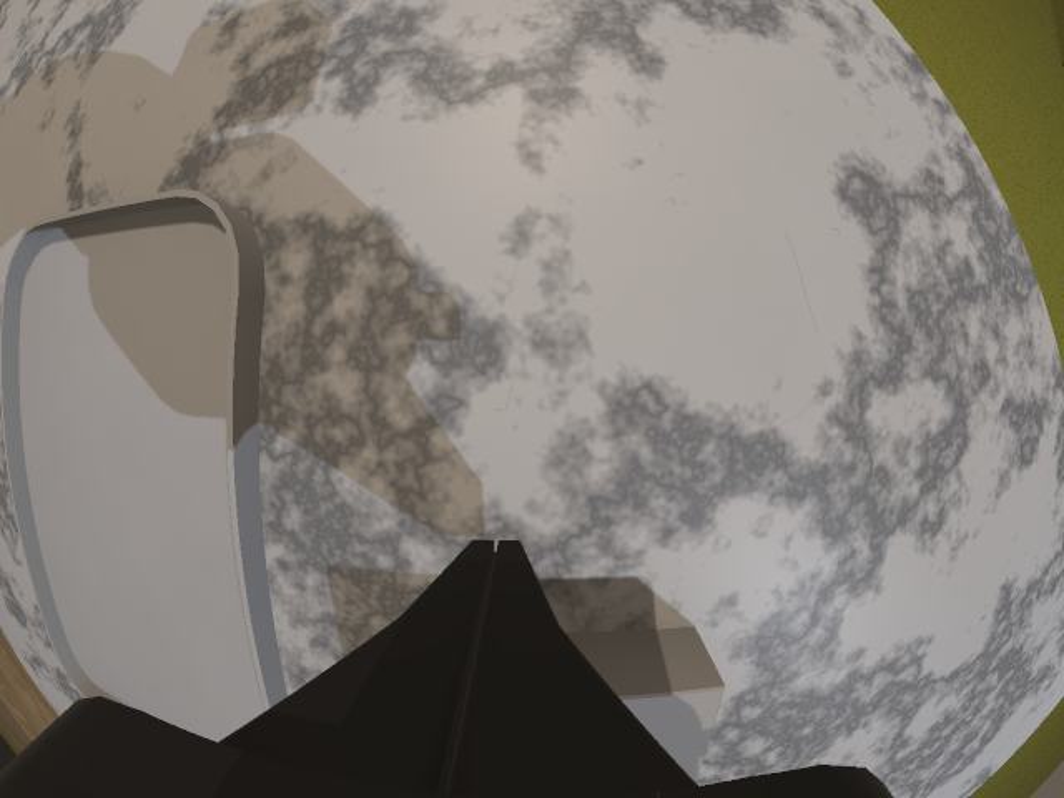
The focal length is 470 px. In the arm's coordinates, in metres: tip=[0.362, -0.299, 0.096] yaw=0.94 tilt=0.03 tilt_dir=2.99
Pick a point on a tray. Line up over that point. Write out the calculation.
Tray: pixel (143, 454)
Where the gripper would land: (501, 543)
Gap right in the image ≈ -0.140 m
Gap up in the image ≈ 0.023 m
Image right, in the arm's axes = (cos(yaw), sin(yaw)) = (cos(0.94), sin(0.94)) = (0.590, 0.808)
Image up, in the arm's axes = (-sin(yaw), cos(yaw)) = (-0.808, 0.590)
Move = gap right × image right + gap up × image up = -0.140 × (0.590, 0.808) + 0.023 × (-0.808, 0.590) = (-0.101, -0.100) m
New position = tip + move = (0.362, -0.299) + (-0.101, -0.100) = (0.261, -0.399) m
Distance to move = √((-0.101)² + (-0.100)²) = 0.142 m
Lined up to begin with (within 0.02 m)? 0.142 ≥ 0.02, so no
